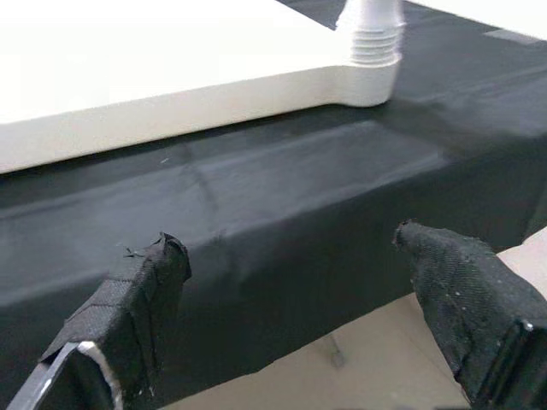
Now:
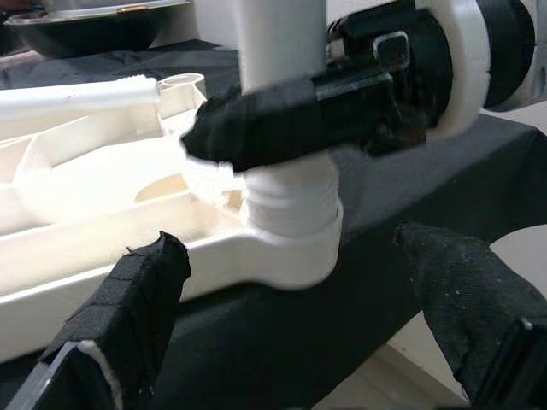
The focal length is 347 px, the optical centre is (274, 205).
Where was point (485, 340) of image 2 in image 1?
on the gripper
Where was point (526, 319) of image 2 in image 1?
on the gripper
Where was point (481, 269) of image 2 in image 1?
on the gripper
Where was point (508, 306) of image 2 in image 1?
on the gripper
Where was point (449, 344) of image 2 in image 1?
on the gripper
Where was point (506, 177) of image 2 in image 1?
out of view
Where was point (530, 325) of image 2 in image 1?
on the gripper
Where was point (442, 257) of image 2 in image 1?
on the gripper
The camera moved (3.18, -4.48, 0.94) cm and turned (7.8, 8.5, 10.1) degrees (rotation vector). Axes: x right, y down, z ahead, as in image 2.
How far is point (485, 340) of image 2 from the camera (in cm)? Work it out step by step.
Match in image 1: it moves with the camera, so can't triangulate
Depth ≈ 6.7 cm
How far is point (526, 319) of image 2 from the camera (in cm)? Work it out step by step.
Match in image 1: it moves with the camera, so can't triangulate
Depth ≈ 5.9 cm
